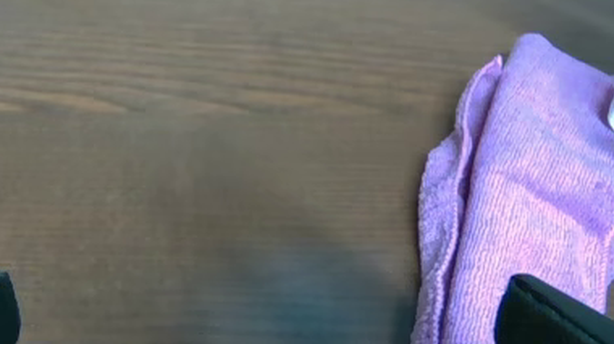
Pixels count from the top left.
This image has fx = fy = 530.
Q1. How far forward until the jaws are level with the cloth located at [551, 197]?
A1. 0.144 m

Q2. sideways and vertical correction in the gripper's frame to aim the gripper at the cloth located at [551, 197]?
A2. 0.149 m right, 0.078 m down

